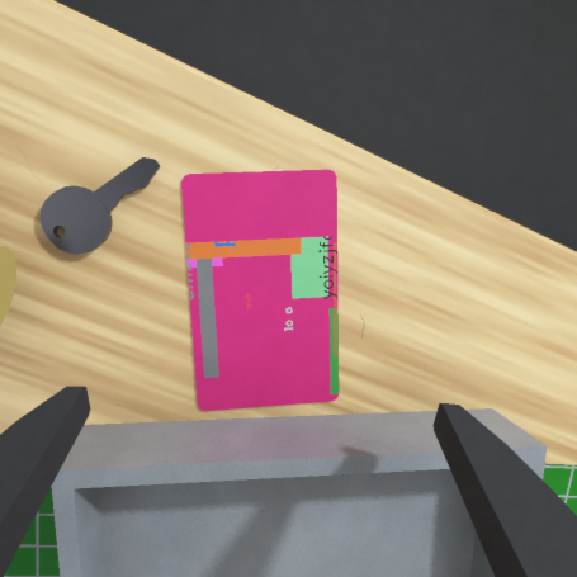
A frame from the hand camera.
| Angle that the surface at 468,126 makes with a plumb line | 90 deg |
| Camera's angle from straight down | 12 deg |
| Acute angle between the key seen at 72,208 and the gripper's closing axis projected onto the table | 46 deg |
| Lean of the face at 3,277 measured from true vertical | 0 deg |
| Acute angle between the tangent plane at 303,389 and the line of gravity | 90 deg |
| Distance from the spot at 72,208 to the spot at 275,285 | 2.9 inches |
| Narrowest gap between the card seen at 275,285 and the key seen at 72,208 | 0.3 inches |
